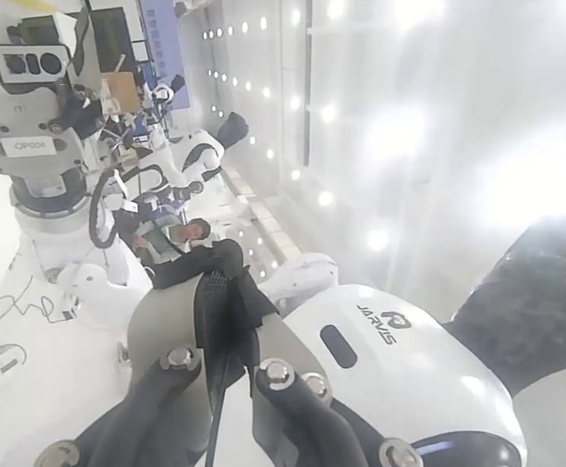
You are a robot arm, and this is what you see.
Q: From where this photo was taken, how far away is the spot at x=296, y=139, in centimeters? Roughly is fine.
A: 670 centimeters.
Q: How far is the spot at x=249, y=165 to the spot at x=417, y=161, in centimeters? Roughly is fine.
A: 353 centimeters.
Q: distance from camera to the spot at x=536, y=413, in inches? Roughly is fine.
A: 146 inches.
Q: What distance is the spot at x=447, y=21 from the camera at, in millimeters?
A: 4344 millimeters.
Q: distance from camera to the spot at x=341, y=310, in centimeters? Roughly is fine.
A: 45 centimeters.
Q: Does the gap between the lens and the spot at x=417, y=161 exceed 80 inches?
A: Yes.
